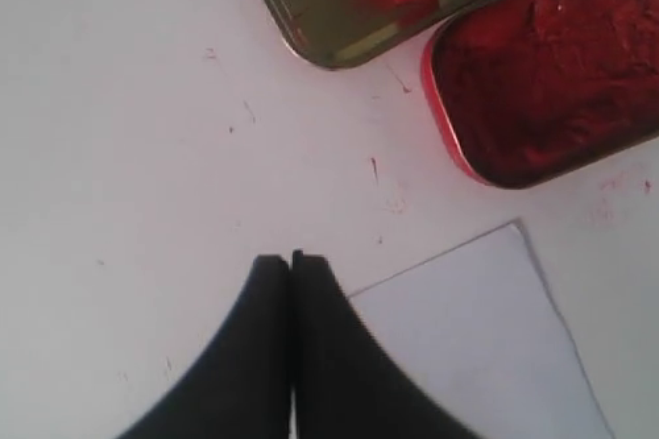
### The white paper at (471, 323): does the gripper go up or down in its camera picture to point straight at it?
down

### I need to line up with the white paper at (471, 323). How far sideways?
right: 8.7 cm

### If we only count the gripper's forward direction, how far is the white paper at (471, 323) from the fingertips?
approx. 15.2 cm

